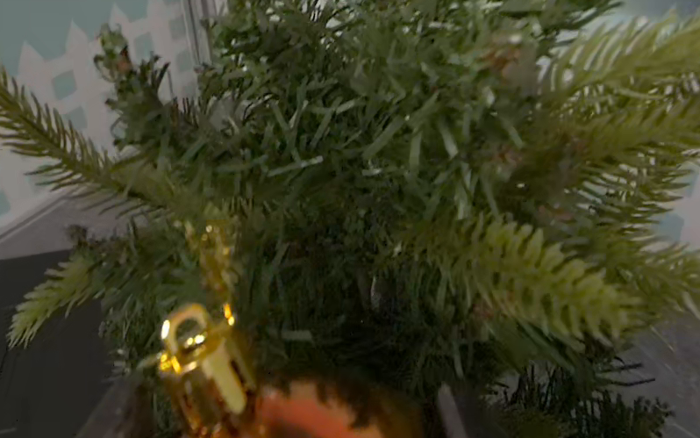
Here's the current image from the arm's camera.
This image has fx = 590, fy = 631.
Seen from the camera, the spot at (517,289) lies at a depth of 12.1 centimetres.
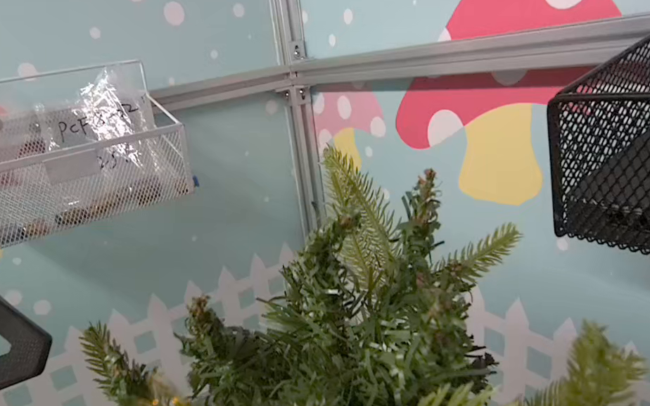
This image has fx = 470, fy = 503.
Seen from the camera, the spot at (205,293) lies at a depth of 76.5 centimetres.
